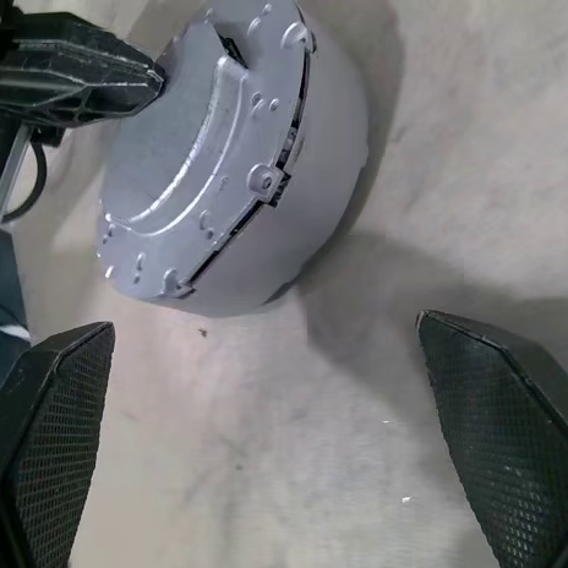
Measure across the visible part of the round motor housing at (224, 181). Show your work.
True span ~ 7.6 cm
Edges: (152, 302), (319, 27)
Span in pixels = sqrt((319 - 152)**2 + (302 - 27)**2) = 322 px
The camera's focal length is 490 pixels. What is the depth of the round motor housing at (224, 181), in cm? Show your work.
Distance = focal length * true span / span in pixels = 490 * 7.6 / 322 = 11.6 cm
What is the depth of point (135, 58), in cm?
12.9
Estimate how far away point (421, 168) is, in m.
0.107
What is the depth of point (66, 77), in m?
0.133
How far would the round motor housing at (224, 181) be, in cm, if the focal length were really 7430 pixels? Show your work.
Distance = focal length * true span / span in pixels = 7430 * 7.6 / 322 = 175.4 cm
